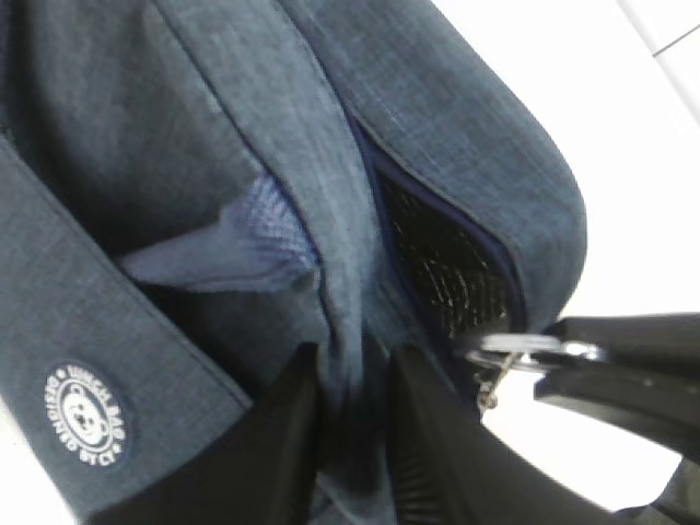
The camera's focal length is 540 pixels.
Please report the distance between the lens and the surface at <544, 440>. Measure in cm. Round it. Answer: 35 centimetres
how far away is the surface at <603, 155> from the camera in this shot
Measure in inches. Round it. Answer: 18 inches
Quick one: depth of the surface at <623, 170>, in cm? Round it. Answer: 47 centimetres
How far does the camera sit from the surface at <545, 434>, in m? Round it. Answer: 0.35 metres
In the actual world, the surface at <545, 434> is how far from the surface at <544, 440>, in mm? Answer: 4 millimetres
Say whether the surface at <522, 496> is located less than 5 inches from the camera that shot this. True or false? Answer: True
